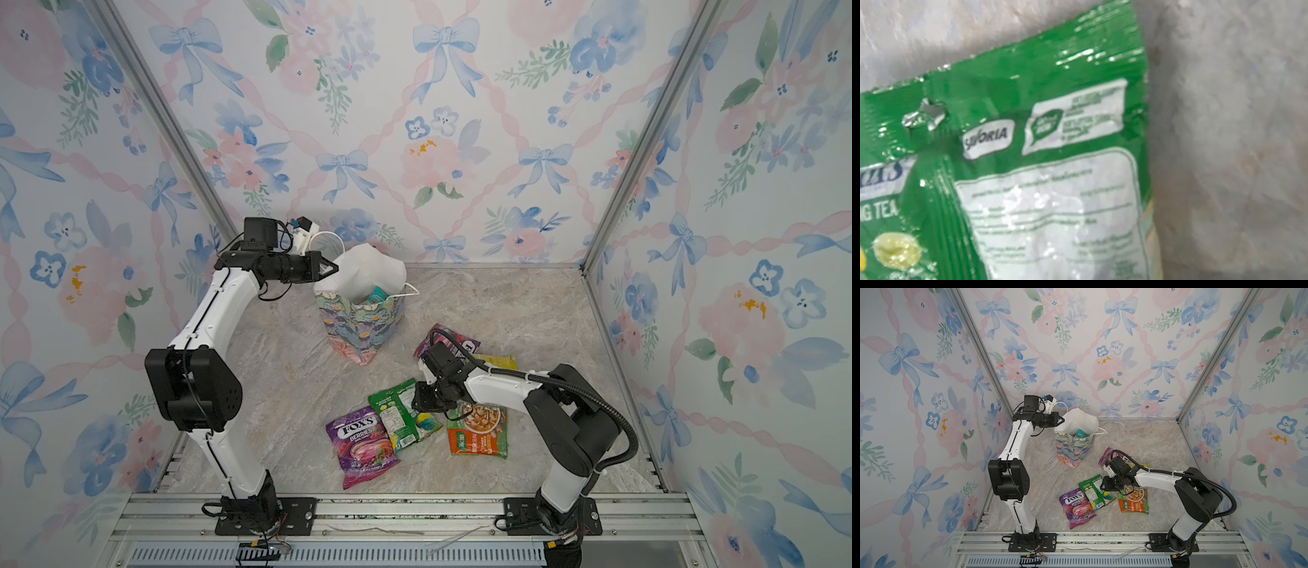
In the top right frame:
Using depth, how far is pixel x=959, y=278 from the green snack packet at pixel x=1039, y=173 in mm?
Around 46 millimeters.
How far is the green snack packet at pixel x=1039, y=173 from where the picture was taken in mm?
80 millimeters.
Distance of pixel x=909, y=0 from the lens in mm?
Around 127 millimeters.
